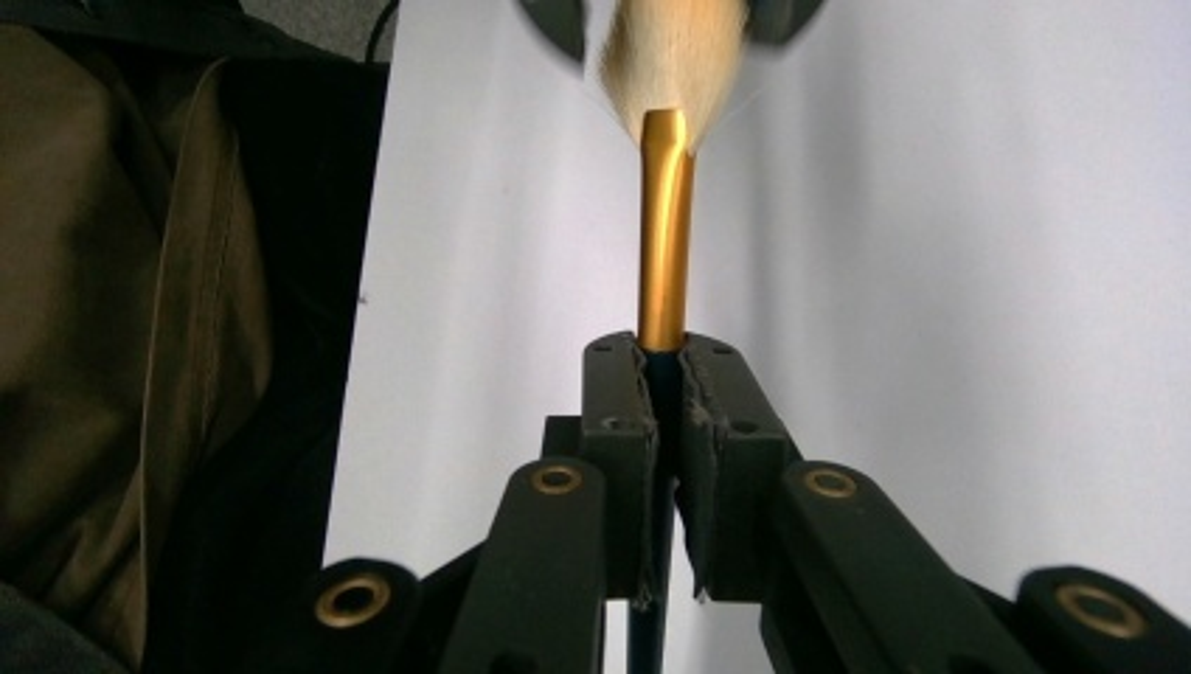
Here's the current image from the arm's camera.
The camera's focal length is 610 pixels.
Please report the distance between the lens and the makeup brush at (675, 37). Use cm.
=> The depth is 8.1 cm.
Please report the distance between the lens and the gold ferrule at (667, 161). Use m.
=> Looks like 0.088 m.
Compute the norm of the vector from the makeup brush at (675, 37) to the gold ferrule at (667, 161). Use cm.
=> Approximately 1.6 cm.
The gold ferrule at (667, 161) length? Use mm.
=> 36 mm end to end.
